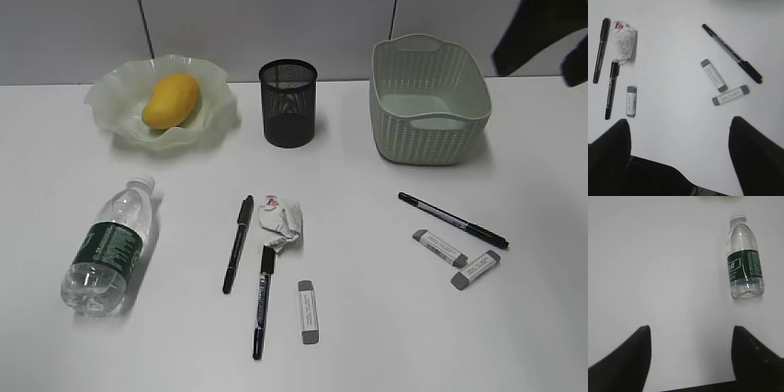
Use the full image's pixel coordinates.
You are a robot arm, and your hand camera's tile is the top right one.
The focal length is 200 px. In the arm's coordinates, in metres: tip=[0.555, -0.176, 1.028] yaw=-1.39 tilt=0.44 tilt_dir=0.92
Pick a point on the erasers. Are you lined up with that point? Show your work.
Erasers: pixel (714, 75)
Where the gripper would land: (719, 91)
Error right in the image ≈ -0.009 m
Error up in the image ≈ 0.028 m
Image right, in the arm's axes = (cos(yaw), sin(yaw)) = (cos(-1.39), sin(-1.39)) = (0.180, -0.984)
Image up, in the arm's axes = (-sin(yaw), cos(yaw)) = (0.984, 0.180)
Move = error right · image right + error up · image up = -0.009 · (0.180, -0.984) + 0.028 · (0.984, 0.180) = (0.026, 0.014) m
New position = tip + move = (0.555, -0.176) + (0.026, 0.014) = (0.581, -0.162) m
Distance to move = √(0.026² + 0.014²) = 0.030 m
Lined up (within 0.02 m)? 0.030 ≥ 0.02, so no
